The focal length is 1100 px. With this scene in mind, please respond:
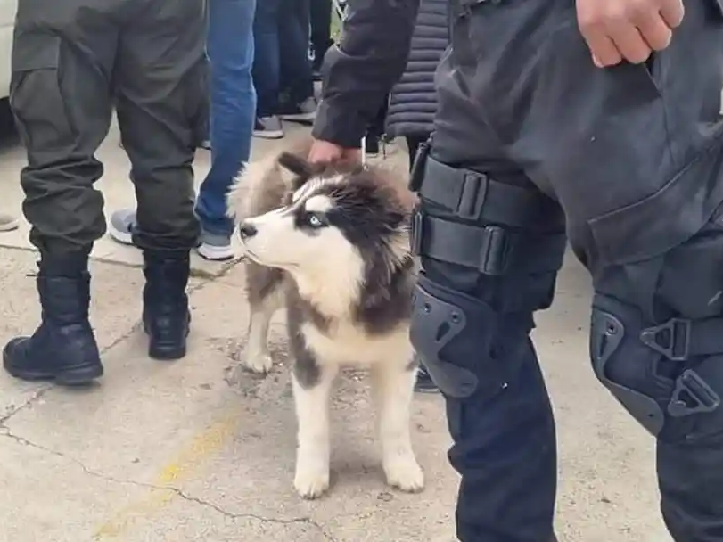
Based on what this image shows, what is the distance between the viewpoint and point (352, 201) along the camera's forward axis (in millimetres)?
2379

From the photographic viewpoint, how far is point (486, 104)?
153 cm

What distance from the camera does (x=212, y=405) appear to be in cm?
297

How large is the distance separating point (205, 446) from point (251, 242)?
0.64 metres

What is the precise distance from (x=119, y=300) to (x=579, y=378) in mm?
1533

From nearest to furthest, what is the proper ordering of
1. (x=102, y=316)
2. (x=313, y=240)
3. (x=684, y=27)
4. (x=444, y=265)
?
(x=684, y=27) → (x=444, y=265) → (x=313, y=240) → (x=102, y=316)

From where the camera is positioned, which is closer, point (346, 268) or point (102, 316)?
point (346, 268)

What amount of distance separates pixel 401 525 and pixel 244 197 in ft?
3.63

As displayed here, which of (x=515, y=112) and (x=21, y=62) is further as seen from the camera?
(x=21, y=62)

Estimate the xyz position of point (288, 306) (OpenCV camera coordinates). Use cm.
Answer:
(-18, 9, 268)

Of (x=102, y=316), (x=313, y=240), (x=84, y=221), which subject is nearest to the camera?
(x=313, y=240)

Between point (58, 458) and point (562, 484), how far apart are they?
47.4 inches

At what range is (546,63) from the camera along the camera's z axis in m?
1.46

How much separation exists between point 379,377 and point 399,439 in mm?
156

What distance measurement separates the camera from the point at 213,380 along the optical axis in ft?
10.2

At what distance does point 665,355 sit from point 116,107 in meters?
1.97

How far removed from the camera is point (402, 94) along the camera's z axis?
2.76 metres

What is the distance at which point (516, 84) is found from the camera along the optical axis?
4.87 ft

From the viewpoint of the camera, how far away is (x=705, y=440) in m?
1.50

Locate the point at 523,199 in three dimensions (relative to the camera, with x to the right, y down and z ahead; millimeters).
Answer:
(244, -108, 1652)

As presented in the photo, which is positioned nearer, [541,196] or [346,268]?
[541,196]

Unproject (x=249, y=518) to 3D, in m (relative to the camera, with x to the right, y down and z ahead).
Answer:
(-0.25, 0.55, 2.43)

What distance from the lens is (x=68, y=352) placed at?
116 inches
